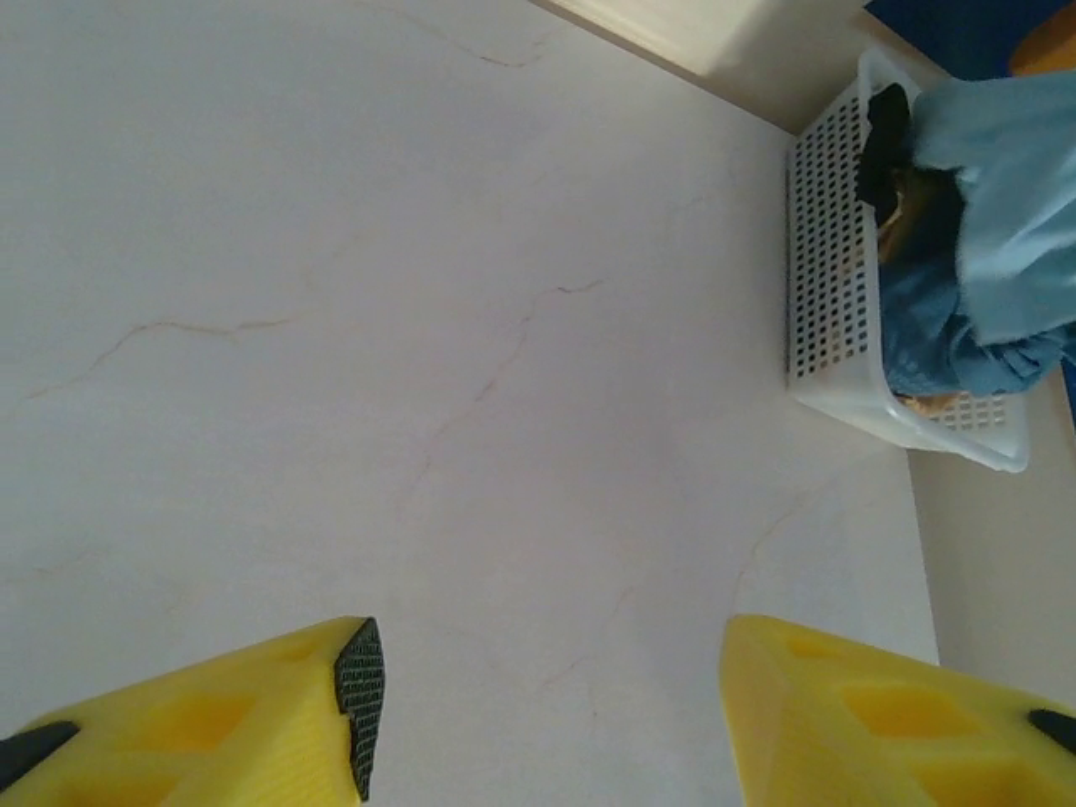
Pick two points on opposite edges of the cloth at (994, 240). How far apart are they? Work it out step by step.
True span ~ 21.1 cm
Edges: (994, 81), (994, 343)
Span in the image = 343 - 81 = 262 px
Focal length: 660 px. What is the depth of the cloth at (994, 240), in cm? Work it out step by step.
Depth = focal length * true span / span in the image = 660 * 21.1 / 262 = 53.2 cm
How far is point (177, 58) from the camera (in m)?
0.339
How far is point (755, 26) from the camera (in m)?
0.545
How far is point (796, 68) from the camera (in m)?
0.594
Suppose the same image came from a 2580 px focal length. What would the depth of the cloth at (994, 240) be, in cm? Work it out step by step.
Depth = focal length * true span / span in the image = 2580 * 21.1 / 262 = 207.8 cm
